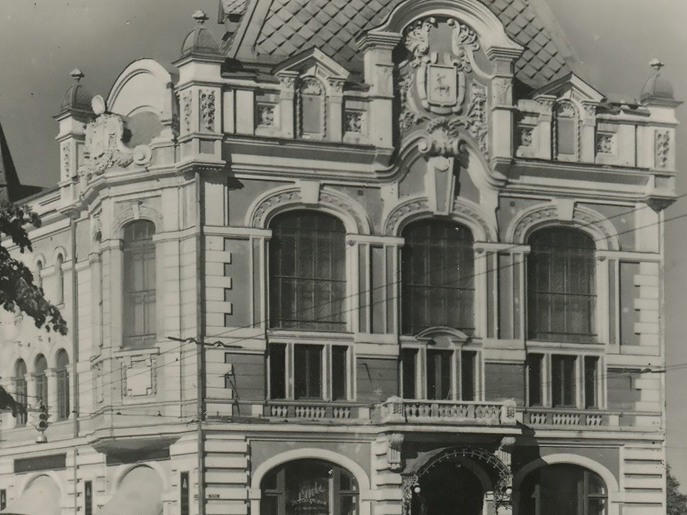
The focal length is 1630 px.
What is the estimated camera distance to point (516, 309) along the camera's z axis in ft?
168

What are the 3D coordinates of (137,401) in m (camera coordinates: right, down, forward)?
(-6.15, 4.31, 49.10)

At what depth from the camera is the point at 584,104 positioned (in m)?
52.8

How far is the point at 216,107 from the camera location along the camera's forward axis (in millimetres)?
49104

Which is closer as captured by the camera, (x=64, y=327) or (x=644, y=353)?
(x=64, y=327)

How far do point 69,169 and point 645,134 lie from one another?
741 inches

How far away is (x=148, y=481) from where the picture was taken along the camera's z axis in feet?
163

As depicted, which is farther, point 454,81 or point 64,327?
point 454,81

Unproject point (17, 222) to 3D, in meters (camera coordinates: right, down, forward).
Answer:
(-4.26, -0.45, 21.42)

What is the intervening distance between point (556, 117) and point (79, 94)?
15467 mm

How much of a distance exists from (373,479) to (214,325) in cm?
676

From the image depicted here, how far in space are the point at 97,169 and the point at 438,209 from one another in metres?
10.7

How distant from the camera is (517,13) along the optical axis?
5492 centimetres

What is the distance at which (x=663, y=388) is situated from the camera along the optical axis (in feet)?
173

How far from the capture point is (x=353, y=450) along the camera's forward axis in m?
49.5

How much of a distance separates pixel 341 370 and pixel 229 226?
5.64m

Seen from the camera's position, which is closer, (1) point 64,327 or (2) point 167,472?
(1) point 64,327

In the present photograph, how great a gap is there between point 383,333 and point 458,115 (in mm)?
7316

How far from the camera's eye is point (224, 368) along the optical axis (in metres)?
48.5

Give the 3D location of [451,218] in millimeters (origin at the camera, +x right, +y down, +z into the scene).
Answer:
(3372, -1212, 51088)

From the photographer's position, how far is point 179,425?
159 ft
